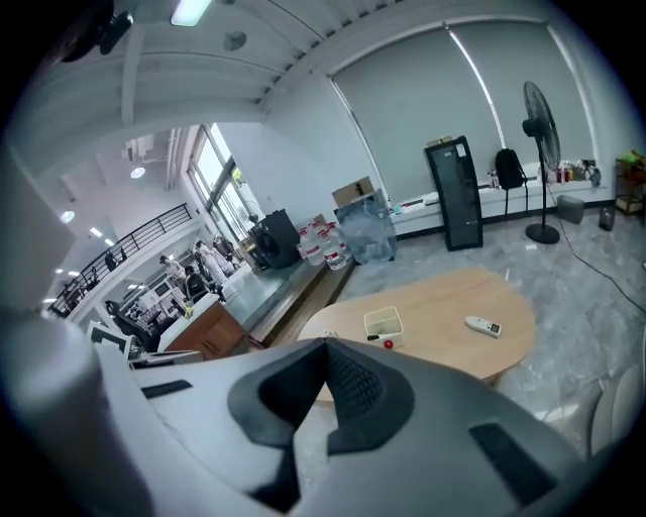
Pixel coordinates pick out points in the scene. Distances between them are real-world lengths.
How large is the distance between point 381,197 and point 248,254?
9.423ft

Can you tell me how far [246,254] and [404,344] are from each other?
3.542 meters

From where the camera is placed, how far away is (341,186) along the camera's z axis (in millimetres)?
2114

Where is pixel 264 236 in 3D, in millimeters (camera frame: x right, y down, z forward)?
(-963, -404, 2341)

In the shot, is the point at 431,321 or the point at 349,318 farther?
the point at 349,318

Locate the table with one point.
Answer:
(506, 303)

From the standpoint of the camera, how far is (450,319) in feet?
1.499

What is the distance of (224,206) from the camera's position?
432.5cm

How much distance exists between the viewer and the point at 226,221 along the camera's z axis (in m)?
4.666

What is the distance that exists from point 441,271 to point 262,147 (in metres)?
3.270

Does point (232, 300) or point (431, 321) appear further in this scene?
point (232, 300)

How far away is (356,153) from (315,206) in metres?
1.066

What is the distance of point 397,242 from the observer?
2.083 meters

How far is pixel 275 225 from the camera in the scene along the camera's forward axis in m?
2.291

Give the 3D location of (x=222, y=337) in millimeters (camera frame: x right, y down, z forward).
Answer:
(-802, 595, 993)

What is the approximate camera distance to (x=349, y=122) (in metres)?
1.567

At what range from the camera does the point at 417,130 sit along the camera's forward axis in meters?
1.361

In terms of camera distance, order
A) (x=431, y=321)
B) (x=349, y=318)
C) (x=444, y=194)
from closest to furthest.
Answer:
1. (x=431, y=321)
2. (x=349, y=318)
3. (x=444, y=194)
